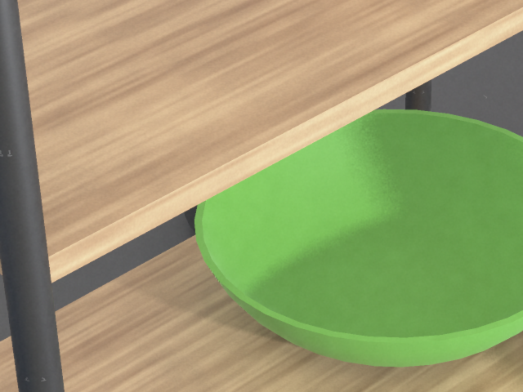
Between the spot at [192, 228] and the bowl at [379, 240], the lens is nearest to the bowl at [379, 240].
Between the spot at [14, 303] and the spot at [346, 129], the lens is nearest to the spot at [14, 303].
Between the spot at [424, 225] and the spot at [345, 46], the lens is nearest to the spot at [345, 46].
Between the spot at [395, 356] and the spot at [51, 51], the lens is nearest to the spot at [51, 51].
